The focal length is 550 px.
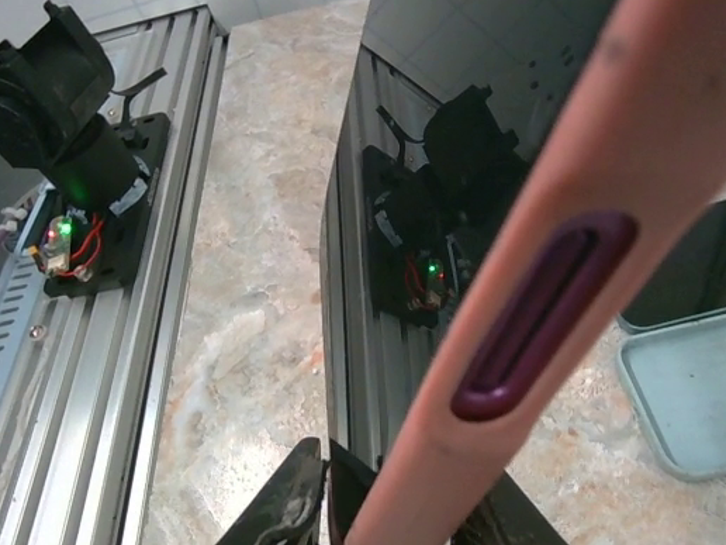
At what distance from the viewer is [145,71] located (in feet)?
1.947

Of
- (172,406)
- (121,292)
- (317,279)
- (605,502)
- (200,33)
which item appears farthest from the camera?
(200,33)

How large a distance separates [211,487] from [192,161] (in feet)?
0.942

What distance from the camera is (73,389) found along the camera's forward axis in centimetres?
35.9

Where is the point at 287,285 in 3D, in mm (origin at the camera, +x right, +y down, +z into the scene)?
(-50, 8, 371)

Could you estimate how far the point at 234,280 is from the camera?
383 mm

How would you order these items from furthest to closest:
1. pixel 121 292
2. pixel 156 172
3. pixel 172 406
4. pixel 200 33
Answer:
pixel 200 33
pixel 156 172
pixel 121 292
pixel 172 406

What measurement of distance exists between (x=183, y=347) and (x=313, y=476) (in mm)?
300

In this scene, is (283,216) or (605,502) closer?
(605,502)

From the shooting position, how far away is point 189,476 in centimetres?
30.5

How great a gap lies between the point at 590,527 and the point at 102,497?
0.836 ft

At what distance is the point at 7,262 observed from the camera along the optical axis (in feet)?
1.478

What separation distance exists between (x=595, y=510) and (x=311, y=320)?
18.8cm

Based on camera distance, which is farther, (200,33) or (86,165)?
(200,33)

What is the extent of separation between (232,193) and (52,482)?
23.1 centimetres

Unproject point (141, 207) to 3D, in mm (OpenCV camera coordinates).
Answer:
(-176, -52, 441)

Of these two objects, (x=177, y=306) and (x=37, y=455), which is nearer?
(x=37, y=455)

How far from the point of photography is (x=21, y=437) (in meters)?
0.345

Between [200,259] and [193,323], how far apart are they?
54mm

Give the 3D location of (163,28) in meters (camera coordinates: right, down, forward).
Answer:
(-0.235, -0.287, 0.647)

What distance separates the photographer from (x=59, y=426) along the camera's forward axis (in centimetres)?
34.5

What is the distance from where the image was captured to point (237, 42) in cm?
59.0

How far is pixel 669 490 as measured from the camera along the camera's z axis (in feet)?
0.812
